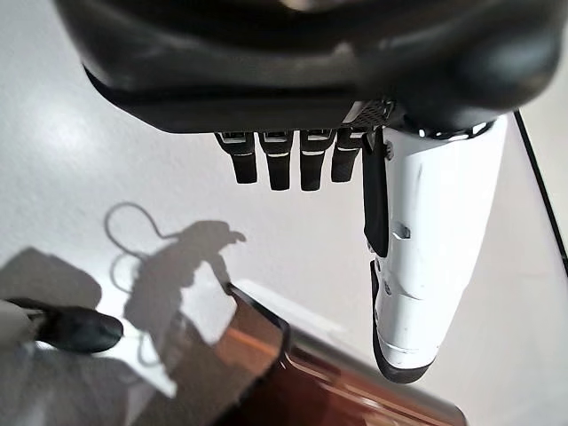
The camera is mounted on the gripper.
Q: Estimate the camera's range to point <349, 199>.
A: Approximately 77.4 cm.
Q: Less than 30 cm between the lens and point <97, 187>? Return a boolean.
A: False
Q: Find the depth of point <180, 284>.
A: Approximately 54.0 cm.
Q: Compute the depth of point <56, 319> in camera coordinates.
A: Approximately 40.9 cm.
